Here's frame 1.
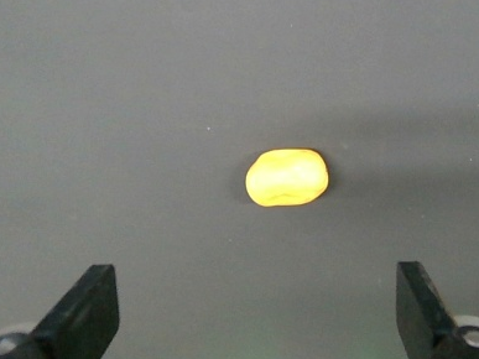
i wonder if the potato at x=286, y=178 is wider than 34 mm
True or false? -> true
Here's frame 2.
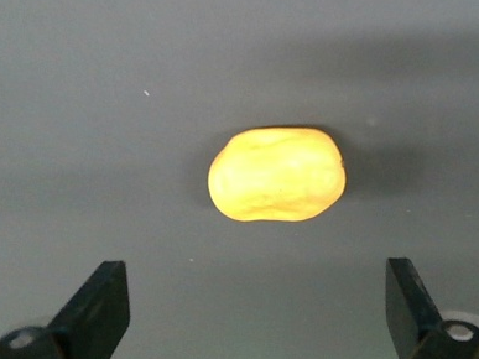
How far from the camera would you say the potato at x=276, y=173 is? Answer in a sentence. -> The distance from the camera to the potato at x=276, y=173 is 302 mm.
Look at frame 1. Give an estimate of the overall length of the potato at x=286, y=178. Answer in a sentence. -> Lengthwise, the potato at x=286, y=178 comes in at around 91 mm.
